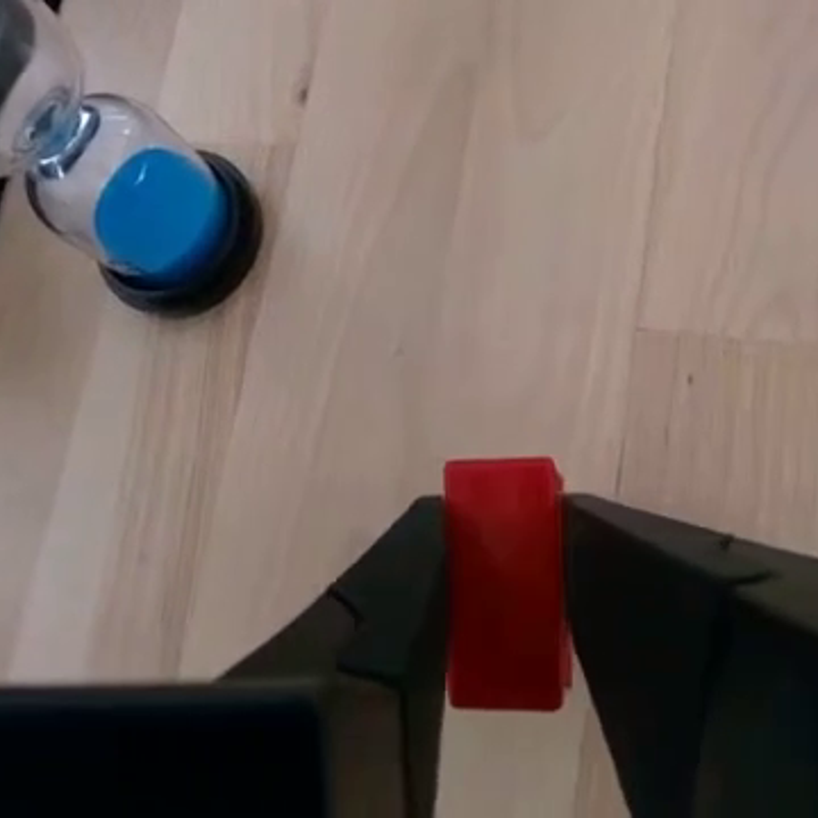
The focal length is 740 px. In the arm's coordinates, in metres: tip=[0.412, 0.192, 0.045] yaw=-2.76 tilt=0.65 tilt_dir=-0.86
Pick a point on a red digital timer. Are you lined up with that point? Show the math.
Red digital timer: at (507, 578)
Going straight down, the gripper lands at: (513, 531)
Offset right in the image ≈ 0.001 m
Offset up in the image ≈ -0.007 m
Image right, in the arm's axes = (cos(yaw), sin(yaw)) = (cos(-2.76), sin(-2.76)) = (-0.928, -0.372)
Image up, in the arm's axes = (-sin(yaw), cos(yaw)) = (0.372, -0.928)
Move = offset right × image right + offset up × image up = 0.001 × (-0.928, -0.372) + (-0.007) × (0.372, -0.928) = (-0.004, 0.006) m
New position = tip + move = (0.412, 0.192) + (-0.004, 0.006) = (0.408, 0.198) m
Length of the move = √((-0.004)² + 0.006²) = 0.007 m
Lined up (within 0.02 m)? 0.007 < 0.02, so yes
